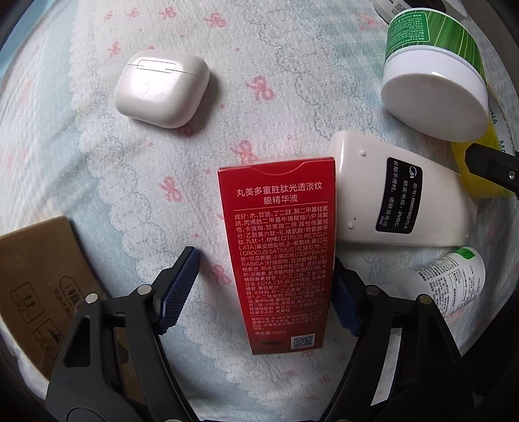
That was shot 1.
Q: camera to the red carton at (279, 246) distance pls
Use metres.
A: 0.091
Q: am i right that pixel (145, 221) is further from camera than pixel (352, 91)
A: yep
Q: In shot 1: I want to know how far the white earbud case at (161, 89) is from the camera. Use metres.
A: 0.080
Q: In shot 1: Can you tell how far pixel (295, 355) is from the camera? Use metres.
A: 0.139
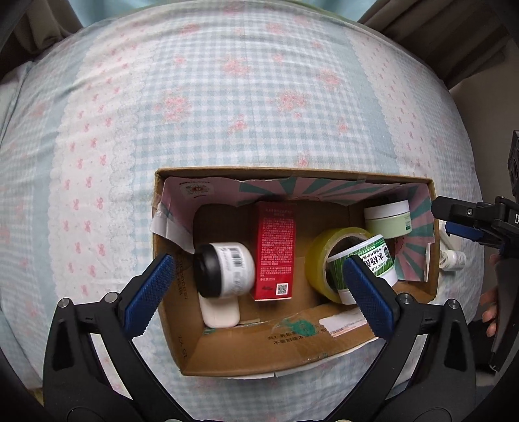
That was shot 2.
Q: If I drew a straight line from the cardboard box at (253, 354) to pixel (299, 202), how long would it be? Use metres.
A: 0.184
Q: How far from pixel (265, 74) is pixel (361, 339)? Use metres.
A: 0.386
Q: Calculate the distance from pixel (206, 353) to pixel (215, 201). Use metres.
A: 0.160
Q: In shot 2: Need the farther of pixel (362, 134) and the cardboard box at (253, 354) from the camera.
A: pixel (362, 134)
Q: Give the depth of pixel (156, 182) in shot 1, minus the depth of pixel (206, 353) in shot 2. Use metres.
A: -0.036
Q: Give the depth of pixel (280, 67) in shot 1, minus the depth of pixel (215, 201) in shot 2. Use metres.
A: -0.110
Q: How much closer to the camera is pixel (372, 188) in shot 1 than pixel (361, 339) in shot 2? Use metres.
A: 0.049
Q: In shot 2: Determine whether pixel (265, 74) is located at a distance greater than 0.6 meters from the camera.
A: nope
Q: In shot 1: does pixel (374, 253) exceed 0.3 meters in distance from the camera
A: nope
